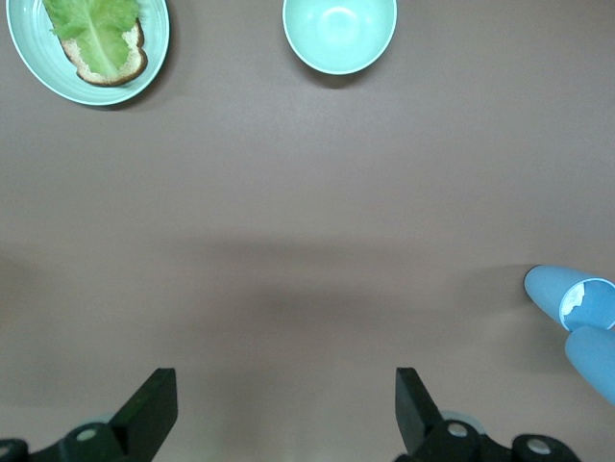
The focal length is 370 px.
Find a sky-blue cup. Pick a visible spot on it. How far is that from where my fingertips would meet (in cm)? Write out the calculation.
Where the fingertips would meet: pixel (287, 376), depth ≈ 16.4 cm
Sky-blue cup: pixel (562, 294), depth ≈ 46.6 cm
Ahead = object depth - fingertip depth = 46.6 - 16.4 = 30.2 cm
Right of the fingertips ≈ 32.9 cm
Down from the fingertips ≈ 1.2 cm
Straight-line distance = sqrt(ahead^2 + right^2 + down^2) = sqrt(30.2^2 + 32.9^2 + 1.2^2) = 44.7 cm
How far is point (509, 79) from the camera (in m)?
0.51
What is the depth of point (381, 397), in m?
0.60
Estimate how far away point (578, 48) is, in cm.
49.8
